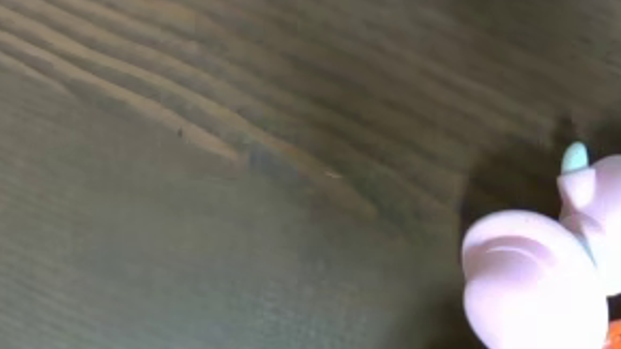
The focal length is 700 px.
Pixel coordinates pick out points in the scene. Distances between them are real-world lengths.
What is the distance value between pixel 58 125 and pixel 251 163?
0.268 ft

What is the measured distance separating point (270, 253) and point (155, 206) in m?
0.052

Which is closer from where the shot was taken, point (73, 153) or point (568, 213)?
point (568, 213)

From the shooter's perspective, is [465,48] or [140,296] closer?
[140,296]

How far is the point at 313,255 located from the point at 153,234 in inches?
2.62

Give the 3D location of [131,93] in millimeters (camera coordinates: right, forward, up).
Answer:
(-75, 304, 34)

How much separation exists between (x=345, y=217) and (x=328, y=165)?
2.3 cm

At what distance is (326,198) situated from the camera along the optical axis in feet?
0.967

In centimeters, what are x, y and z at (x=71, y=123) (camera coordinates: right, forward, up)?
(-9.9, 30.2, 2.1)

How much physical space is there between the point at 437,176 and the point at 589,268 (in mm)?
81

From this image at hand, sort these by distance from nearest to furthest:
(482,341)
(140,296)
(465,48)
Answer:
(482,341), (140,296), (465,48)

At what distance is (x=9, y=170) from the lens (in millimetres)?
298

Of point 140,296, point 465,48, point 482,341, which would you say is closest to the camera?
point 482,341

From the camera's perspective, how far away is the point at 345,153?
0.298 m

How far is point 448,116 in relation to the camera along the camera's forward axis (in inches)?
11.87

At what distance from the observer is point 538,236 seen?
23.9 centimetres

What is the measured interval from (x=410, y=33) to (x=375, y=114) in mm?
40

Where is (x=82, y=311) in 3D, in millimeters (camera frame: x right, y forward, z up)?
(-92, 286, -56)

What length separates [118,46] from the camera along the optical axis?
30.8 cm

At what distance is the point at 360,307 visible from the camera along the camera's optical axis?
286 millimetres

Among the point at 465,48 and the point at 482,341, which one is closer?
the point at 482,341

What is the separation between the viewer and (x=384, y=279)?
288 millimetres

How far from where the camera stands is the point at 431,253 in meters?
0.290
